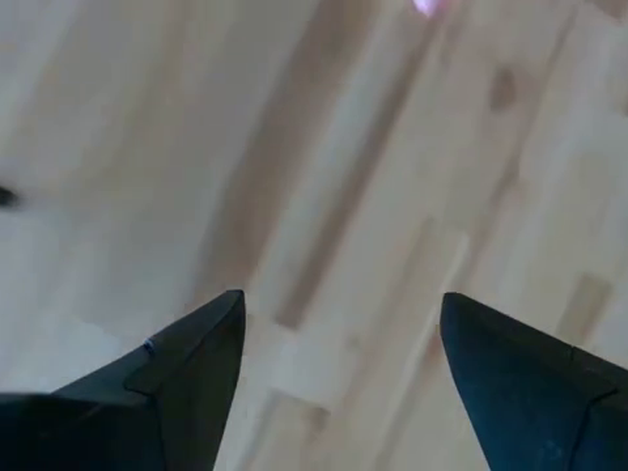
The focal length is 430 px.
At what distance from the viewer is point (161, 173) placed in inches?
10.94

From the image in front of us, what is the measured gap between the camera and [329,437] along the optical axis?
30.3 centimetres

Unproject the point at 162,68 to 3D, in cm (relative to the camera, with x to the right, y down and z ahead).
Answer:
(-9.9, -10.9, 27.5)

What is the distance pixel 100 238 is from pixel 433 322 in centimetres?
24.0

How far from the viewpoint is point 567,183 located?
33.0 centimetres

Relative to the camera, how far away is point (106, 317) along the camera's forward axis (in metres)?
0.274

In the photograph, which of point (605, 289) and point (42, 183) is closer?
point (42, 183)

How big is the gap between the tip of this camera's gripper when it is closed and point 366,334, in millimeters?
205

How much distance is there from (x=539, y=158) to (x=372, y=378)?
0.690ft

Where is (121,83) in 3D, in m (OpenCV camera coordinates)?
(-0.124, -0.098, 0.271)

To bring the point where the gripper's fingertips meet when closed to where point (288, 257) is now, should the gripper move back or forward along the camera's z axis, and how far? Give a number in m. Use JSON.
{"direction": "forward", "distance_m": 0.185}

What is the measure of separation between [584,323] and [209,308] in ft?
1.136

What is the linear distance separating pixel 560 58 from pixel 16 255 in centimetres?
41.1

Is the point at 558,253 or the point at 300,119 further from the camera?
the point at 558,253

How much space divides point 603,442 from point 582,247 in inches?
12.90

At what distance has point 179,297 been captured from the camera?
0.282 meters

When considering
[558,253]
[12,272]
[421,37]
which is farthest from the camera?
[558,253]

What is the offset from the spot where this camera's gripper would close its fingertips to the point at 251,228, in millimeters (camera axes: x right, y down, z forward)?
(-52, -25, 180)

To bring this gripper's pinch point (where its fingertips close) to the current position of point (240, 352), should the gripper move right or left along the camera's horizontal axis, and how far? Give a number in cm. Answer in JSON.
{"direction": "left", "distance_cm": 2.7}

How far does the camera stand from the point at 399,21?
0.994 ft

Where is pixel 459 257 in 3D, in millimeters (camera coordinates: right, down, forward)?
(109, 16, 317)

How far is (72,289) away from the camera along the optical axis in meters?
0.270

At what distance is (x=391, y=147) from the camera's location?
1.001 feet

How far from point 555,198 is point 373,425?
0.732 feet

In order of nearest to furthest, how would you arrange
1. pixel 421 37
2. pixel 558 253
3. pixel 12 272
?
pixel 12 272, pixel 421 37, pixel 558 253

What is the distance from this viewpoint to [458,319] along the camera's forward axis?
9.7 cm

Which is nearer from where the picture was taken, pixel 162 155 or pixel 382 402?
pixel 162 155
